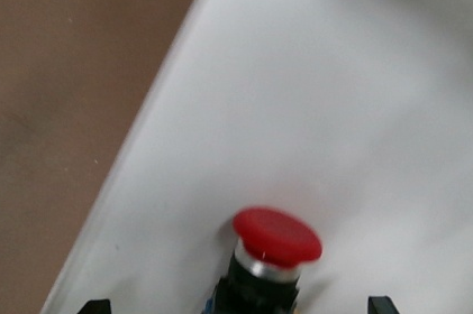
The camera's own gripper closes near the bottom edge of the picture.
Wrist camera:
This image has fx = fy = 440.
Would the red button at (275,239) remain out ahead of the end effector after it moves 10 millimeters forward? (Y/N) Y
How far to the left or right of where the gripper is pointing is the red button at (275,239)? Around 1.4 centimeters to the right.
